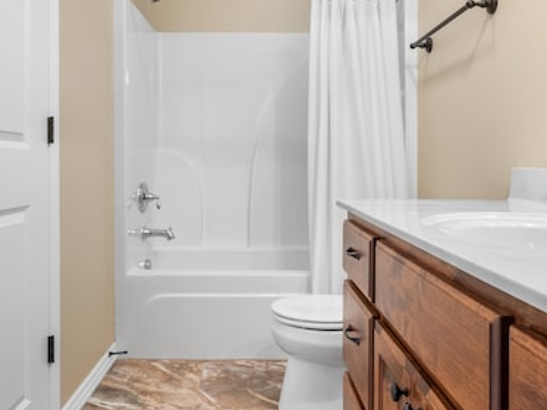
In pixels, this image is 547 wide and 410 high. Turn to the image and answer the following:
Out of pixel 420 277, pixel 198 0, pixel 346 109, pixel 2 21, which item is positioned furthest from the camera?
pixel 198 0

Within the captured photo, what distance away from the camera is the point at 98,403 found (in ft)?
6.89

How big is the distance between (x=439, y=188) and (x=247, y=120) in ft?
4.93

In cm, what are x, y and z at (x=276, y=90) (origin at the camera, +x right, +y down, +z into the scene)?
(2, -77, 330)

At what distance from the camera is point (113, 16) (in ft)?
7.82

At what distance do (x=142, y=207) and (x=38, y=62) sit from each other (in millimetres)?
1254

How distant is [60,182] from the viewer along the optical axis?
1.78 meters

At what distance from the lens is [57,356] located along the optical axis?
1775 mm

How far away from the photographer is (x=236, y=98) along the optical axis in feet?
10.9

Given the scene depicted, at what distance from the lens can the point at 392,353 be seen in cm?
100

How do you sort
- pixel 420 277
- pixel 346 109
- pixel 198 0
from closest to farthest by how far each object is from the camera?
pixel 420 277 < pixel 346 109 < pixel 198 0

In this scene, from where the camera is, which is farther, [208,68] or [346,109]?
[208,68]

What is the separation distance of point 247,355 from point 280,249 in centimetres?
91

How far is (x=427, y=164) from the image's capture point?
238 cm

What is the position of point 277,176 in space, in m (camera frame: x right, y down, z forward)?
(0.03, -0.19, 3.33)

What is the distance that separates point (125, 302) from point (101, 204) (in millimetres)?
532

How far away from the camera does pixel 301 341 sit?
6.25 feet

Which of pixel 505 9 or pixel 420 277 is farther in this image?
pixel 505 9

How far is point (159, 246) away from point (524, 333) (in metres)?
2.87

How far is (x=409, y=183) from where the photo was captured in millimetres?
2491

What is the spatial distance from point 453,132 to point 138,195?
1596mm

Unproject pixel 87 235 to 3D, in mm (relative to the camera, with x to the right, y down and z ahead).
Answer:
(-752, 116, 2074)
